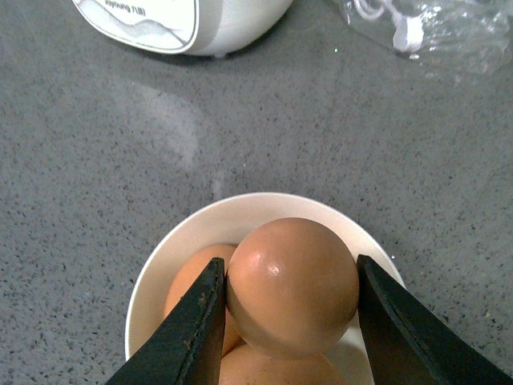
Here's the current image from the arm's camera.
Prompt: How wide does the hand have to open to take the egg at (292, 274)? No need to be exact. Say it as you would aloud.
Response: thirty-seven millimetres

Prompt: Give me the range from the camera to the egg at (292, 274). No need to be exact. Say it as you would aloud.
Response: eighty-five millimetres

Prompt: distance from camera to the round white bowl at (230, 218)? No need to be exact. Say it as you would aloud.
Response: one hundred sixty-four millimetres

